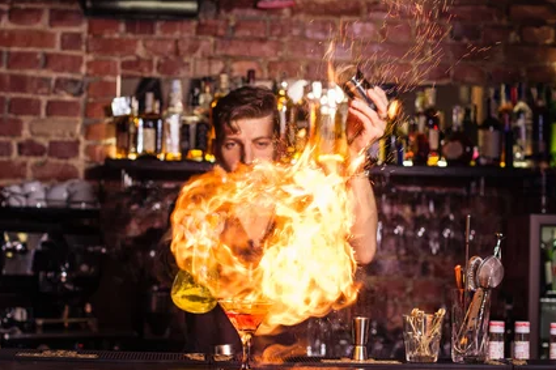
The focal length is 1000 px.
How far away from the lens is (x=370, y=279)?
4.88 metres

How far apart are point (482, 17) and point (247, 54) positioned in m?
1.21

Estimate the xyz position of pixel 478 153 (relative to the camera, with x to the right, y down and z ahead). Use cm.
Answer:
(97, -15, 490)

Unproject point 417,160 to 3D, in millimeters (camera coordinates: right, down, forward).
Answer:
(671, -119, 4824)

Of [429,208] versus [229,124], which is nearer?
[229,124]

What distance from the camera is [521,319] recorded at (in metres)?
4.60

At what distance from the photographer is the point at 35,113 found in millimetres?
5000

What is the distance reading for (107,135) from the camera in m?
5.02

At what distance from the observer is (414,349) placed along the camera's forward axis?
2897 millimetres

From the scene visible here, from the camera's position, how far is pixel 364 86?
9.22ft

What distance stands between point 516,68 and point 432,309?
1.29 m

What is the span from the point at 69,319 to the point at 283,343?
1528 millimetres

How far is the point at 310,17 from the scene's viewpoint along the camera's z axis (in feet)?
16.6

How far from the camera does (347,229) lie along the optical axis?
122 inches

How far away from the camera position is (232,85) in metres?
4.89

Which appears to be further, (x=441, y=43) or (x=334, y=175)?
(x=441, y=43)

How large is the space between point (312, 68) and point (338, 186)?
6.71 feet

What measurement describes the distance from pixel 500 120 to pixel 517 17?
59cm

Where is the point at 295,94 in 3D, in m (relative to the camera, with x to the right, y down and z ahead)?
(0.08, -0.43, 4.74)

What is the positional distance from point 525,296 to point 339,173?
6.00 feet

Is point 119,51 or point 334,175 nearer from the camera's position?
point 334,175
